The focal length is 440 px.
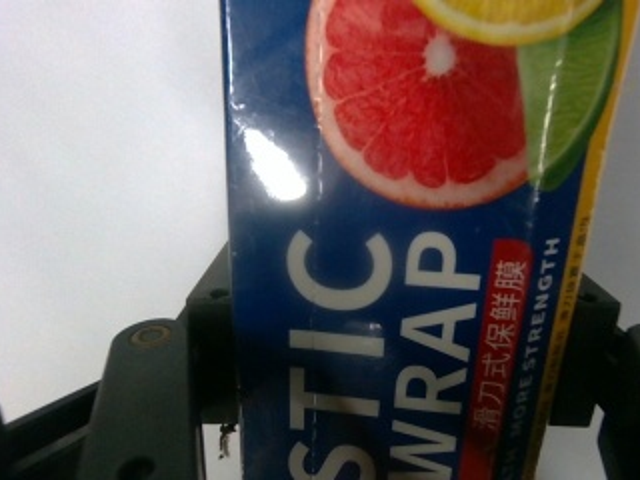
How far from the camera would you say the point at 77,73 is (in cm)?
11.4

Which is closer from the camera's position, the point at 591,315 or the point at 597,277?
the point at 591,315

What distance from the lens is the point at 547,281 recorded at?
59 mm

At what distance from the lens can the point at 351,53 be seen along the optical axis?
5.3 centimetres

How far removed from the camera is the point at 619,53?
5.0 centimetres

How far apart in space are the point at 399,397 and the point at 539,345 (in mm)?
23

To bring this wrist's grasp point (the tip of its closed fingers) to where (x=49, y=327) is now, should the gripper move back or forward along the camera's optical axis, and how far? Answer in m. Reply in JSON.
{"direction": "forward", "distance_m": 0.029}

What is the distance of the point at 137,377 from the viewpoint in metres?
0.063

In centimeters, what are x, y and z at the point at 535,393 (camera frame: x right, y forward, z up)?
(3.3, 6.6, -2.4)

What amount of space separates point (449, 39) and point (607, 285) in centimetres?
9.8

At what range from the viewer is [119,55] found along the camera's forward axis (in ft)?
0.365

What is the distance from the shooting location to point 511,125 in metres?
0.054

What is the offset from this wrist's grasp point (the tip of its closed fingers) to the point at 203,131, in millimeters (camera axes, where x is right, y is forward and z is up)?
(-44, 3, 35)

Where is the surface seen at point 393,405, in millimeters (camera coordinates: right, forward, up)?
(12, 69, -26)

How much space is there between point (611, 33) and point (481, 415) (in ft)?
0.183

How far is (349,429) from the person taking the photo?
0.071m

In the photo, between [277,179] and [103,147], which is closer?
[277,179]

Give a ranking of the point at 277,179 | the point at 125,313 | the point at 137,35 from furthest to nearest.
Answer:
1. the point at 125,313
2. the point at 137,35
3. the point at 277,179

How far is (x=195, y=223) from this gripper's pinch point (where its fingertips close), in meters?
0.051

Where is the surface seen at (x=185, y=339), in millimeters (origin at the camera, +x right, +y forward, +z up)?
(-22, 71, -16)

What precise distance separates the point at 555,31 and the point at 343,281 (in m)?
0.041

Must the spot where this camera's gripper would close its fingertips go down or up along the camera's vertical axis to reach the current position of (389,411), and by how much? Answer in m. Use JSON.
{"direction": "down", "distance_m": 0.021}

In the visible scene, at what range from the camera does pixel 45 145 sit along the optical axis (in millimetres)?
121

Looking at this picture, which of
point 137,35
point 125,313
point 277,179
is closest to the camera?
point 277,179

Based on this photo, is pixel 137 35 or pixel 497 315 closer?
pixel 497 315

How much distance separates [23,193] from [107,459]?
10.6 cm
